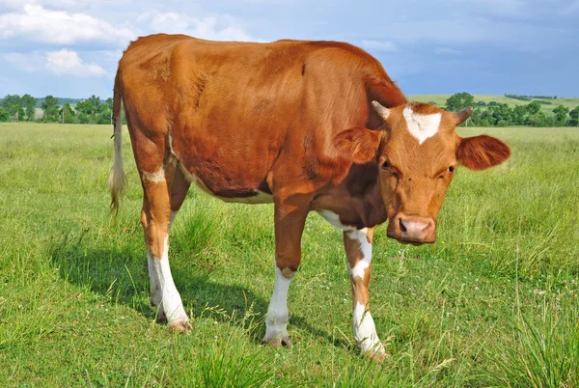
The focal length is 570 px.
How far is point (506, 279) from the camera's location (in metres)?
6.56

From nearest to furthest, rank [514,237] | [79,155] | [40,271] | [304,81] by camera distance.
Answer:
1. [304,81]
2. [40,271]
3. [514,237]
4. [79,155]

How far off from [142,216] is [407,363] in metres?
3.02

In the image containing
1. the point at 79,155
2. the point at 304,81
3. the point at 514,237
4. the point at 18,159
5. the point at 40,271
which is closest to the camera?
the point at 304,81

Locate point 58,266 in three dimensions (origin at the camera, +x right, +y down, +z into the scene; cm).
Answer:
(-249, 79, 614)

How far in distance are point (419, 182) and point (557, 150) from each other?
17707mm

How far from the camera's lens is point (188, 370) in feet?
11.2

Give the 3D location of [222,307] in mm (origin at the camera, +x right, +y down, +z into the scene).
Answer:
(-668, 1129, 5676)

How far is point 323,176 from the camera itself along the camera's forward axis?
4473mm

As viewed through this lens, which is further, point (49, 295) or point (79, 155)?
point (79, 155)

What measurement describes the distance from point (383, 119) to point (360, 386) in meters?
1.89

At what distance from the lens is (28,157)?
16.5 m

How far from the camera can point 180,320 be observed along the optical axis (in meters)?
5.19

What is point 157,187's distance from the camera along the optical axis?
5605mm

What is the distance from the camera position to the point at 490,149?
407cm

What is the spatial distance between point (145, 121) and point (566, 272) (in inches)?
193

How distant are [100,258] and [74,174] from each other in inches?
290

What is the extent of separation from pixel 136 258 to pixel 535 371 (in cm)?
477

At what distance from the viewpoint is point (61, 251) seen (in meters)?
6.31

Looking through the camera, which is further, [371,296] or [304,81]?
[371,296]

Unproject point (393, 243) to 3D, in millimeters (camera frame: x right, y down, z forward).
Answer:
(1423, 682, 7820)

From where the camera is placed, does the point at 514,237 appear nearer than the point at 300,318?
No

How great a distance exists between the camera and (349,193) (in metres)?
4.50
